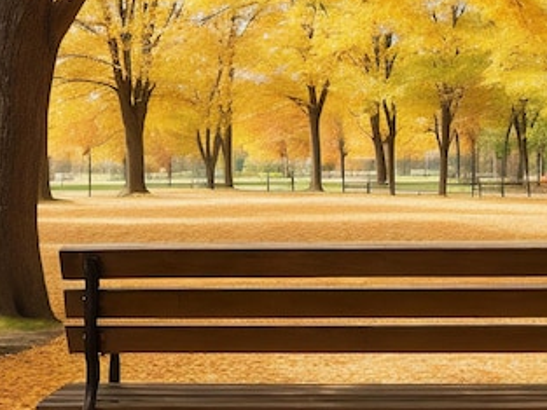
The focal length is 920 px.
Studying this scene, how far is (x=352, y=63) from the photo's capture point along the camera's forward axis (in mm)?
39275

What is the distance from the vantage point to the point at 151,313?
3831mm

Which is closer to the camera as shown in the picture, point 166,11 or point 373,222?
point 373,222

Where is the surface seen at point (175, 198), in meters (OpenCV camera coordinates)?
(-3.93, -0.27, 38.02)

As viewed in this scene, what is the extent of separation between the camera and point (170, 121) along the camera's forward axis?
148 ft

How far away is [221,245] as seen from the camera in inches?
148

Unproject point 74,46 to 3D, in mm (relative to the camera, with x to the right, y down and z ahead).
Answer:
(-7801, -6252, 37667)

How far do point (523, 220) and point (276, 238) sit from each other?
772cm

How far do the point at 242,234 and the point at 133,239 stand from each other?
6.59ft

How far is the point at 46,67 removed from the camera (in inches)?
334

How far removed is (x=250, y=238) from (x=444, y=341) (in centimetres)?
1297

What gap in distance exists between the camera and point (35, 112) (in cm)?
852

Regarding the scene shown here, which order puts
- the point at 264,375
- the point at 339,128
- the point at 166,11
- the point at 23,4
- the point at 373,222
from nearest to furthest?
the point at 264,375 < the point at 23,4 < the point at 373,222 < the point at 166,11 < the point at 339,128

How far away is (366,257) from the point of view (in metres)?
3.66

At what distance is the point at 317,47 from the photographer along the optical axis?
26053 millimetres

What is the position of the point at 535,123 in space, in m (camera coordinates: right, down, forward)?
(15.28, -4.81, 52.96)

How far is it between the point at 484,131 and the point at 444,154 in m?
26.4

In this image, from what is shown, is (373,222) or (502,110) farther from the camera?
(502,110)

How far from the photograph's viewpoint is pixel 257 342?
3795 millimetres

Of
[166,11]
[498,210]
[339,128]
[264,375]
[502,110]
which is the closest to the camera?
[264,375]

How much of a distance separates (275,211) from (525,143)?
1009 inches

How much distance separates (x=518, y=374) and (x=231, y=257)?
356 cm

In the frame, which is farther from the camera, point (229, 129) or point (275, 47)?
point (229, 129)
